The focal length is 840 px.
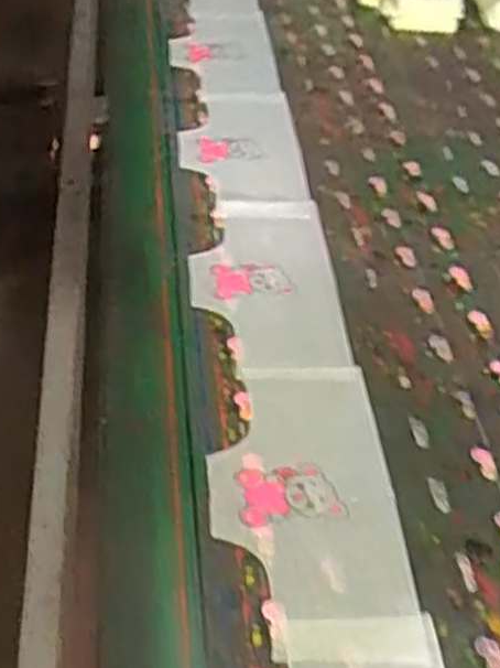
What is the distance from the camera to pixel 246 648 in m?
0.588

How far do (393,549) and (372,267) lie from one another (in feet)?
1.212

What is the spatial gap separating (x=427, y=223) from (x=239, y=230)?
22.2 centimetres

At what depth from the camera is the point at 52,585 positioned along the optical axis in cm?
61.5

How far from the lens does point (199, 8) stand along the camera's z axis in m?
1.376

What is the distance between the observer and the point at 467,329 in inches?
34.64

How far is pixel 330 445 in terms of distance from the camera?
0.736 meters

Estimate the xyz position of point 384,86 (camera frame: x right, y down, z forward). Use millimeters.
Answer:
(183, -335, 1252)

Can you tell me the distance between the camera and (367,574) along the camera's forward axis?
63.6cm

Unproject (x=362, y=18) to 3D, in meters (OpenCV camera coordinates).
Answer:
(0.176, -0.496, 1.463)

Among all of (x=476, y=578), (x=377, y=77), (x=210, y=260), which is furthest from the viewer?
(x=377, y=77)

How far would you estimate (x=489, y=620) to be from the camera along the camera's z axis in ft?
2.048

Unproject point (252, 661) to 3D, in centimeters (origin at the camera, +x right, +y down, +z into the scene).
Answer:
(0.3, 23.4, 58.1)

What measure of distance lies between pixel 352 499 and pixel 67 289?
1.269 feet

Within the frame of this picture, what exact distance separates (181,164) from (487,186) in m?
0.376

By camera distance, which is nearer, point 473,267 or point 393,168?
point 473,267

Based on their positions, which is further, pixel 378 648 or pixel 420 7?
pixel 420 7

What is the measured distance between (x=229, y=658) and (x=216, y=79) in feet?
2.991

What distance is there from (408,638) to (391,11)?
1.137 meters

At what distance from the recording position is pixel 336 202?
104.3 cm

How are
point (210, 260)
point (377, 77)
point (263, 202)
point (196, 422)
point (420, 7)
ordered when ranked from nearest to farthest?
point (196, 422) < point (210, 260) < point (263, 202) < point (377, 77) < point (420, 7)

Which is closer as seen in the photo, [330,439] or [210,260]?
[330,439]

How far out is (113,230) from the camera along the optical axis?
1.038 m
